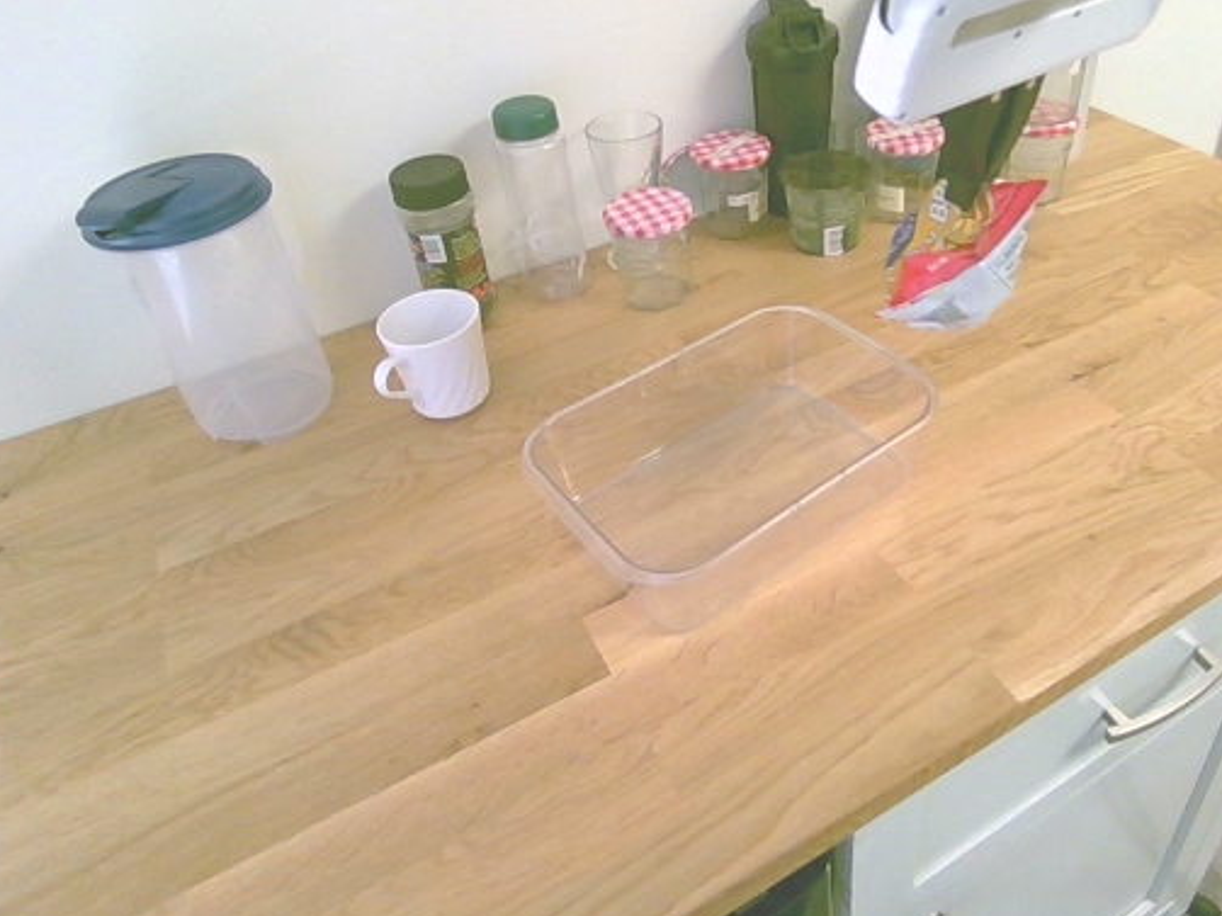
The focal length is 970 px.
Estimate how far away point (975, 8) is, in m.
0.475
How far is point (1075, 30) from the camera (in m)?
0.534
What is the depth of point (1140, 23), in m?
0.564
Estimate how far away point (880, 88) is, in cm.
49.3
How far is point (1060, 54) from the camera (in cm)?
54.1
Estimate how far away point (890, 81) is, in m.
0.486
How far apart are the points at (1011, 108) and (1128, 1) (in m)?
0.084
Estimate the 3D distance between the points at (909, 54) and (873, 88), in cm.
3.1
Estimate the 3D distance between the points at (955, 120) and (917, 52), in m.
0.108
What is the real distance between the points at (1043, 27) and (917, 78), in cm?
8.7
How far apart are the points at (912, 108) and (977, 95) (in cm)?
6.3
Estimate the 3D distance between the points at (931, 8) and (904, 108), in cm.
5.3
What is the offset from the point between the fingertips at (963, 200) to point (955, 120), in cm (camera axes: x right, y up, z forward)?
-1.7, 4.0, -5.1
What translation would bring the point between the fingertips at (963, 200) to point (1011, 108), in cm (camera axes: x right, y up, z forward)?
1.3, 4.4, -6.0
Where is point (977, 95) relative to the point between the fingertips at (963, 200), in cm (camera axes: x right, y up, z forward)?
-1.3, 4.6, -8.3
